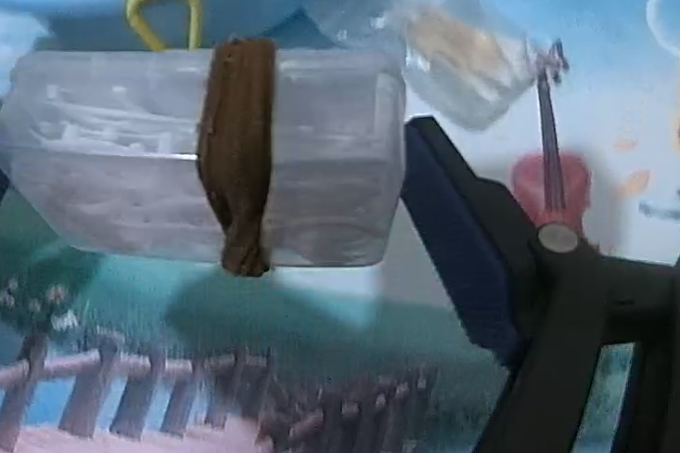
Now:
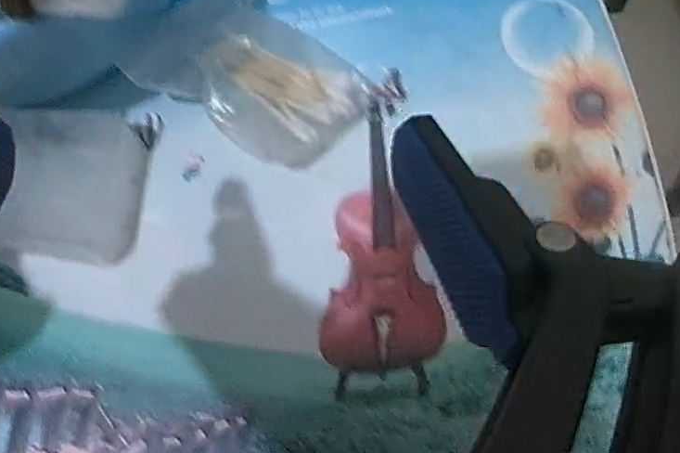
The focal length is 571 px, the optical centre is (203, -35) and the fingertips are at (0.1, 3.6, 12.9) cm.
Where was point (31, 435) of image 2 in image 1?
[193, 408]
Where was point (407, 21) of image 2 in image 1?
out of view
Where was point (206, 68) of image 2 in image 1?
[391, 24]
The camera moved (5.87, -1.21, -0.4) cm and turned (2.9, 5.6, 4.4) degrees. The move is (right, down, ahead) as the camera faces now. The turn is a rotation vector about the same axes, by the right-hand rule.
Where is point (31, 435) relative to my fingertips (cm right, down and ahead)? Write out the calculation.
Match in image 1: (193, 408)
Lens distortion: too large to triangulate
Depth by eye ≈ 15.3 cm
Right of the camera ≈ -6.5 cm
Down from the camera ≈ 17.8 cm
Offset = (right, down, depth) − fingertips = (-6.5, 17.8, 15.3) − (0.1, 3.6, 12.9) = (-6.6, 14.2, 2.4) cm
Between the fingers? no
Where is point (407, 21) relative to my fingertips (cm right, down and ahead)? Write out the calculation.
Match in image 1: out of view, so can't triangulate
Depth by eye ≈ 26.3 cm
Right of the camera ≈ 9.9 cm
Down from the camera ≈ 2.7 cm
Offset = (right, down, depth) − fingertips = (9.9, 2.7, 26.3) − (0.1, 3.6, 12.9) = (9.8, -0.9, 13.4) cm
Between the fingers? no
